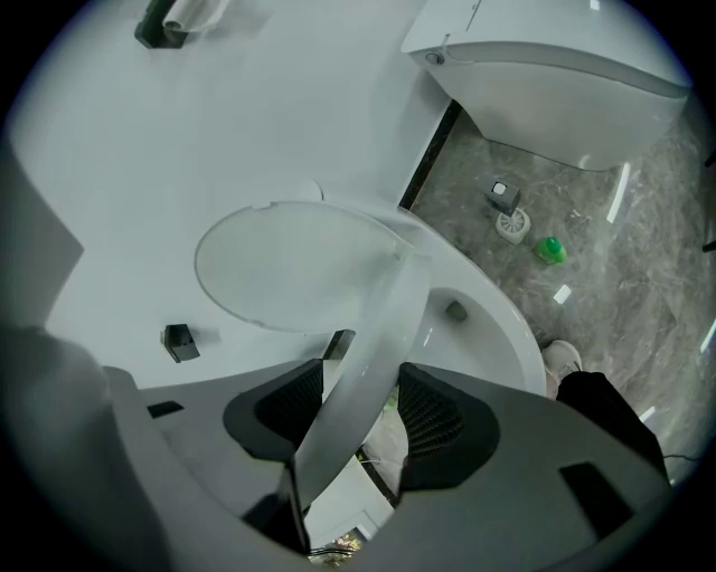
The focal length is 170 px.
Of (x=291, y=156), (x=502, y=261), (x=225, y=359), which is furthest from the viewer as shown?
(x=225, y=359)

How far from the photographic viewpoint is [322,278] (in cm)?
36.2

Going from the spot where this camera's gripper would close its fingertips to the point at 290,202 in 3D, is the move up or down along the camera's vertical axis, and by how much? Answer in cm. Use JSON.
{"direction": "up", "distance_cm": 17.5}

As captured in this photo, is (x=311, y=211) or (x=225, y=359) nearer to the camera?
(x=311, y=211)

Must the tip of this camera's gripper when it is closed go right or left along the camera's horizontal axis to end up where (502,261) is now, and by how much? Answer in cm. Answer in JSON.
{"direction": "right", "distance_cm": 52.9}

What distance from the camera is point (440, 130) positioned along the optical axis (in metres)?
0.561

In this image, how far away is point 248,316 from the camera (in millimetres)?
357

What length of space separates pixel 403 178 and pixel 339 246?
559mm

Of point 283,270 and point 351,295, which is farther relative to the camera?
point 351,295

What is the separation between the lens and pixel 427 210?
72.9 cm

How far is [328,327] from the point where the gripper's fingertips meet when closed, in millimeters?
378

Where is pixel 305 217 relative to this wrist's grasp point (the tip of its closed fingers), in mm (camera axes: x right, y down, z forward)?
(-81, -158, 160)

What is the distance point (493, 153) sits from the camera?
1.524 feet

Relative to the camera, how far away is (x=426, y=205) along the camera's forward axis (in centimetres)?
73.0

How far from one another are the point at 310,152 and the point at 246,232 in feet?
1.212

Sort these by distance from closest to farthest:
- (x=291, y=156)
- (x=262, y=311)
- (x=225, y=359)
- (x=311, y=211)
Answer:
(x=311, y=211) → (x=262, y=311) → (x=291, y=156) → (x=225, y=359)

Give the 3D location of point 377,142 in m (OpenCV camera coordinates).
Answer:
(0.067, -0.494, 0.508)

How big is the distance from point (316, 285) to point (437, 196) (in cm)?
67.8

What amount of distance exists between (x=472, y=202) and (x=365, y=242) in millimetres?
551

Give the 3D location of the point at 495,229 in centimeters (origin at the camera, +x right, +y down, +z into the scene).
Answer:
(50.5, -18.7, 51.6)

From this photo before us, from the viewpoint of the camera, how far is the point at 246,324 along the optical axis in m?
0.745

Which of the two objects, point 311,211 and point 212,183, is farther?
point 212,183

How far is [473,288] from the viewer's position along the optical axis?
0.281 metres

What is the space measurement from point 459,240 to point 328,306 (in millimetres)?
581

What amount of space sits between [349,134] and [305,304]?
54.4 centimetres

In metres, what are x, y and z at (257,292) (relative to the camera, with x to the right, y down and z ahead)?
(-0.212, 0.026, 0.325)

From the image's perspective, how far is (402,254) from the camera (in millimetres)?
379
